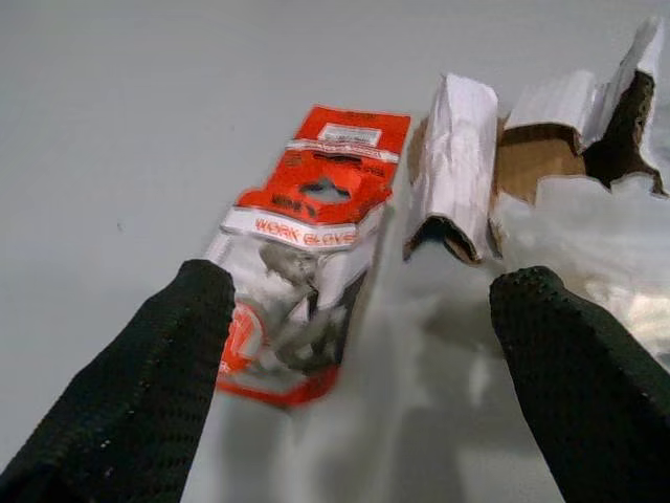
Give me the range from the camera to the red glove package at (x=305, y=262). Tell me briefly.
Approximately 15.8 cm.
I want to know how far the spot at (x=384, y=172) is from the camera. Tell me briefly.
About 19.5 cm from the camera.
What depth would a depth sensor at the camera report for the spot at (x=446, y=408)? Tell me briefly.
12.3 cm from the camera.
Give me the depth of the spot at (x=61, y=236). Tell me briefly.
Around 18.5 cm.
Determine whether the spot at (x=129, y=209) or the spot at (x=439, y=407) is closer to the camera. Answer in a sentence.
It looks like the spot at (x=439, y=407) is nearer.
What is the distance between the red glove package at (x=305, y=262) and the spot at (x=143, y=482), measured point to point? Tell me briefly.
10.3 cm or so.
